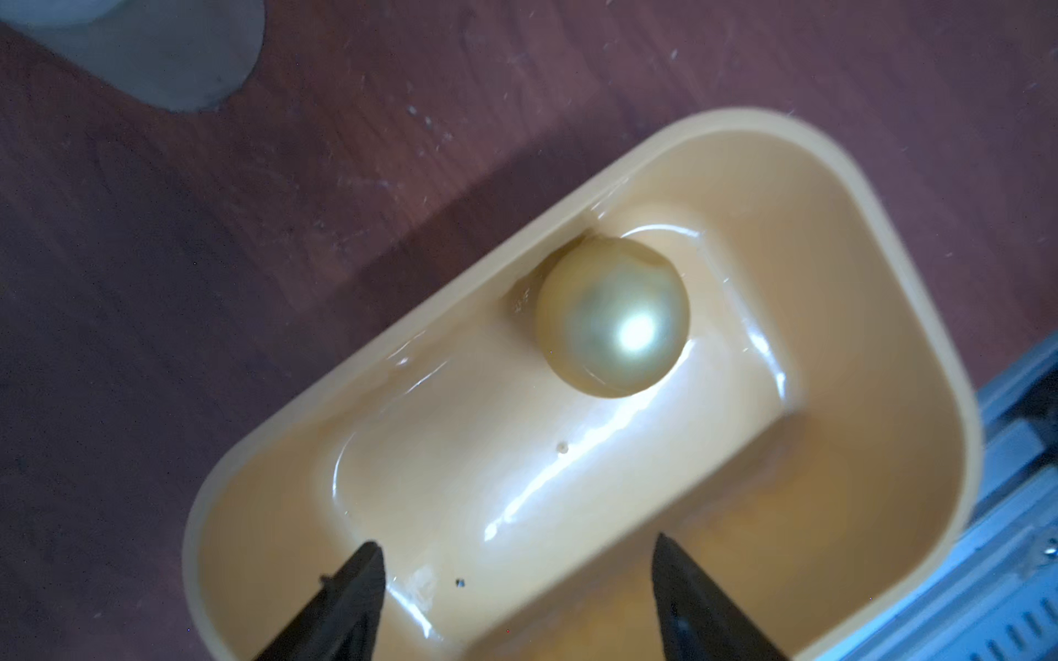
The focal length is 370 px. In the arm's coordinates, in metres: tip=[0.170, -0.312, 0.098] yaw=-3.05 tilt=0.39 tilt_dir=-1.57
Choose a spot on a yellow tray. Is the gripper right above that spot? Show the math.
Yellow tray: at (858, 515)
Going straight down, the gripper lands at: (515, 439)
Error right in the picture: about 0.131 m
Error up in the picture: about -0.017 m
Picture right, in the arm's axes = (cos(yaw), sin(yaw)) = (cos(-3.05), sin(-3.05)) = (-0.996, -0.091)
Picture up, in the arm's axes = (-sin(yaw), cos(yaw)) = (0.091, -0.996)
Move = error right * picture right + error up * picture up = 0.131 * (-0.996, -0.091) + (-0.017) * (0.091, -0.996) = (-0.132, 0.005) m
New position = tip + move = (0.170, -0.312) + (-0.132, 0.005) = (0.038, -0.307) m
Length of the move = sqrt((-0.132)^2 + 0.005^2) = 0.132 m
Lined up (within 0.02 m)? 0.132 >= 0.02, so no
